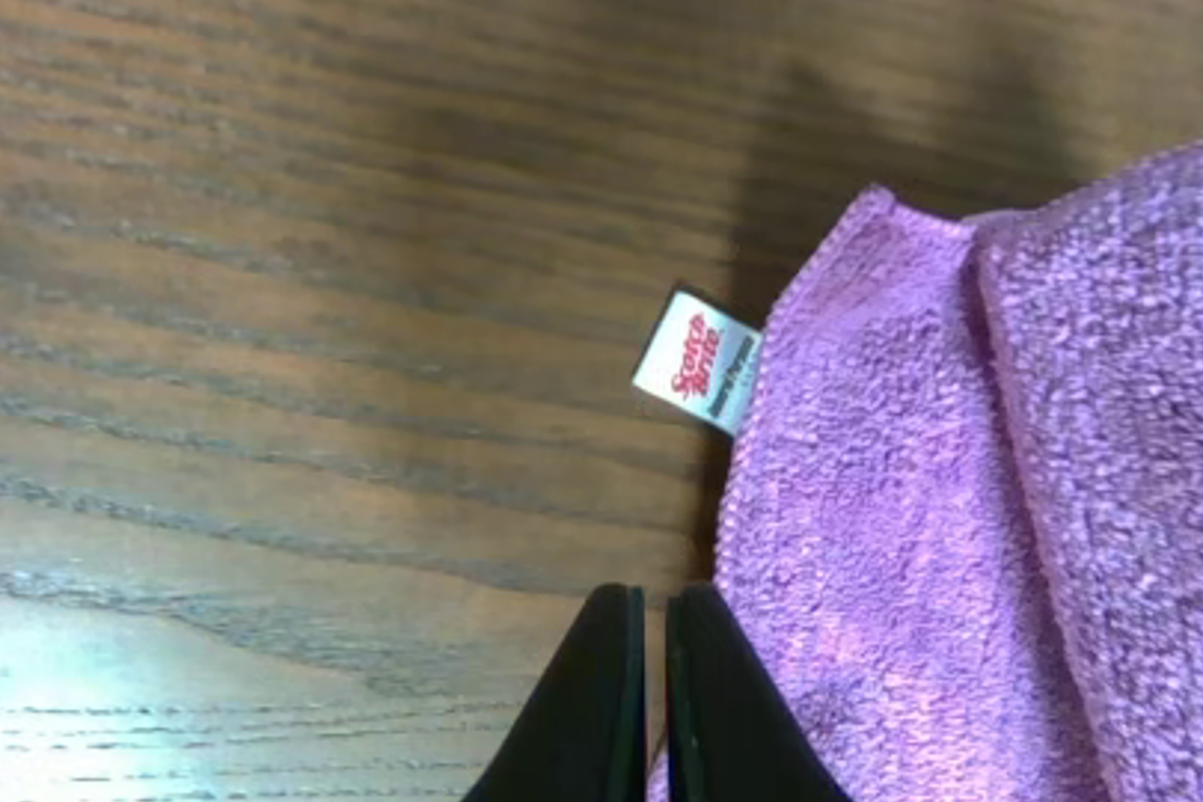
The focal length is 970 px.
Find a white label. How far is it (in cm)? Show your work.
Pixel: (696, 372)
Endpoints: (652, 335), (753, 386)
Apparent span = √((753 - 652)² + (386 - 335)²) = 113 px
Real span ≈ 2.3 cm
Depth = focal length · real span / apparent span = 970 · 2.3 / 113 = 19.7 cm
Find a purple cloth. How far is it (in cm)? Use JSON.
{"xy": [1064, 450], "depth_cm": 14.8}
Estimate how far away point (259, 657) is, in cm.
16.7
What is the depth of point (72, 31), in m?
0.162
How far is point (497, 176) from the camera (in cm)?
18.2
